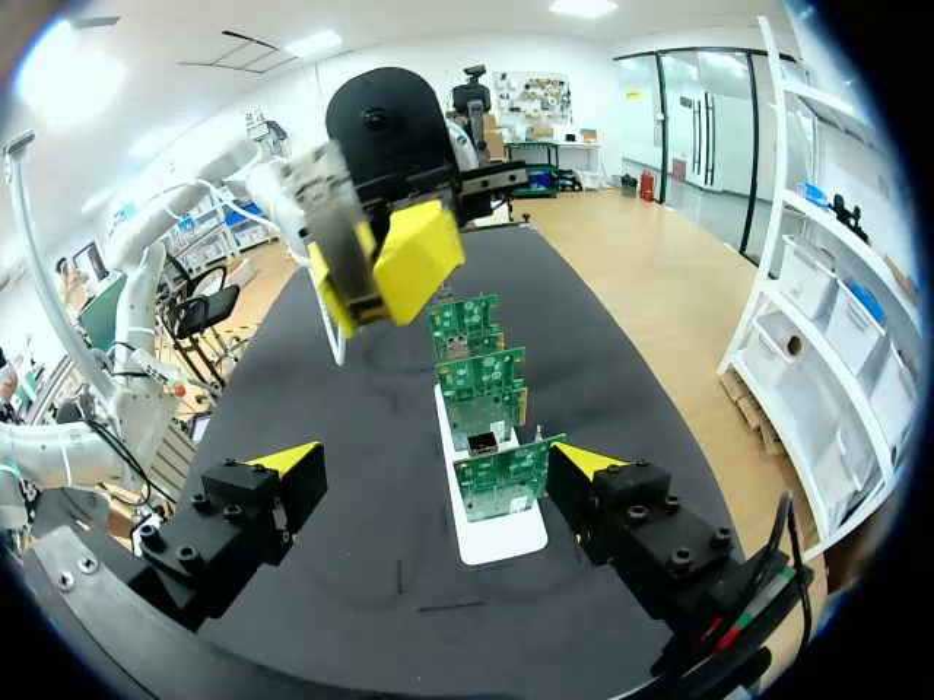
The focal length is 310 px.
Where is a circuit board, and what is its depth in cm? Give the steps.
Position in the image: (464, 331)
Edges: (432, 334), (494, 323)
Apparent size = sqrt((494 - 432)^2 + (334 - 323)^2) = 63 px
Actual size ≈ 5.9 cm
Distance from the camera = focal length * actual size / apparent size = 310 * 5.9 / 63 = 29.0 cm
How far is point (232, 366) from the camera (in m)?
1.655
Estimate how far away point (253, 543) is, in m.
0.050
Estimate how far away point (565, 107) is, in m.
3.168
